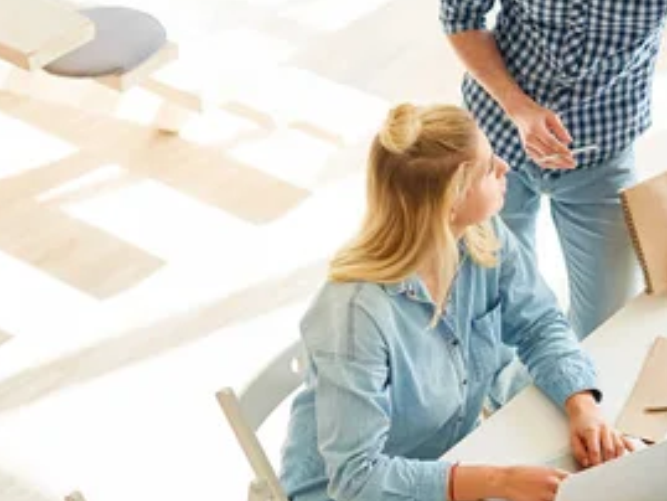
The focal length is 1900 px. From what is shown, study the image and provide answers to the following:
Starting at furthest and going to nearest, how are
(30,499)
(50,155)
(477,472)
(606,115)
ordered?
(50,155) > (30,499) > (606,115) > (477,472)

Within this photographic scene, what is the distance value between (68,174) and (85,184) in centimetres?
7

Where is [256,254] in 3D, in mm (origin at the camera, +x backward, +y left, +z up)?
(-5102, 206, -10)

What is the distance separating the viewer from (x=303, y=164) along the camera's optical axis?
17.9 feet

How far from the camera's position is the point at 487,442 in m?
3.13

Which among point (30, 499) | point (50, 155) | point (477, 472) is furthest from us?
point (50, 155)

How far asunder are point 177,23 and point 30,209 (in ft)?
3.00

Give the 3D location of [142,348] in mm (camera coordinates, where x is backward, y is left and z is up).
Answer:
(-4785, 481, -247)

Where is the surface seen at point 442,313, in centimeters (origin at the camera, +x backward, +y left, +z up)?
(-315, -18, -11)

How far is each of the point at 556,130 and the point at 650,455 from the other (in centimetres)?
86

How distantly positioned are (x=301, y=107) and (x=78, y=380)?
3.89ft

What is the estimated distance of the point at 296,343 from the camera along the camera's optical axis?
3389 mm

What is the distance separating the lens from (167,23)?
5.54 meters

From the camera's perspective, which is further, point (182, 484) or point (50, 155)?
point (50, 155)

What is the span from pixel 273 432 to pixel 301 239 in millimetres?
798

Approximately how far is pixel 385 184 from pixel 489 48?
70 cm

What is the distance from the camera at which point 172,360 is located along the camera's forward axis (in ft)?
15.6

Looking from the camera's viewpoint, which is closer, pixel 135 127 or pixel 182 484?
pixel 182 484

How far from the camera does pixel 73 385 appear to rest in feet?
15.3

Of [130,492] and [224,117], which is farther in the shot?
[224,117]

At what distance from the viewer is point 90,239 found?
17.0 ft

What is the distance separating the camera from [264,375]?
3337mm

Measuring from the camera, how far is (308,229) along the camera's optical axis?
5.19 meters
